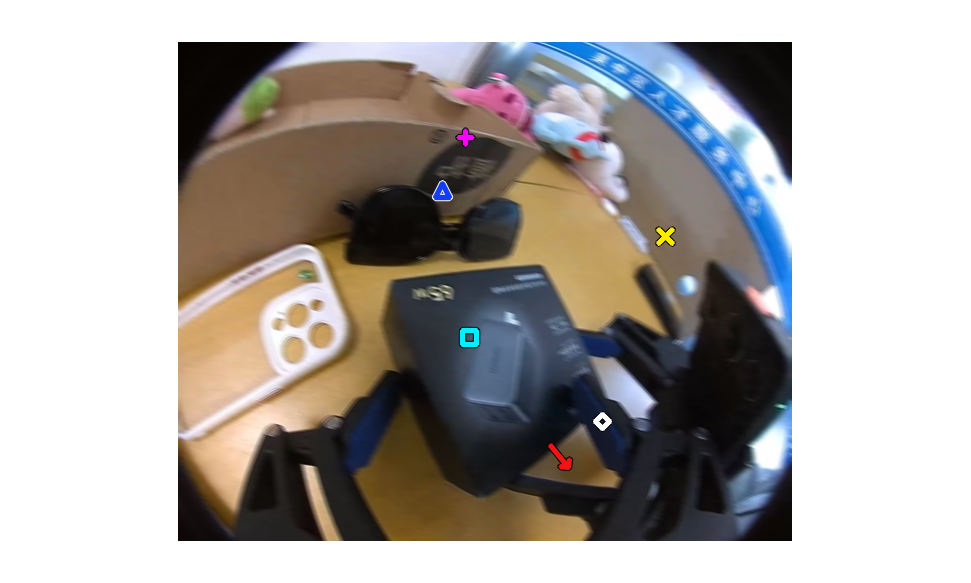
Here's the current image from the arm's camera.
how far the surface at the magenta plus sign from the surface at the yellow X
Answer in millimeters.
645
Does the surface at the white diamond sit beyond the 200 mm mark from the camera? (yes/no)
No.
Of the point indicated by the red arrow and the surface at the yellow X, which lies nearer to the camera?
point indicated by the red arrow
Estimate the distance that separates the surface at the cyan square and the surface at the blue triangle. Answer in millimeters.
110
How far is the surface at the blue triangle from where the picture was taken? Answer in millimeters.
150
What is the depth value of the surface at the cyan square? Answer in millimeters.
101
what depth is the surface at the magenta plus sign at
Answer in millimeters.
112
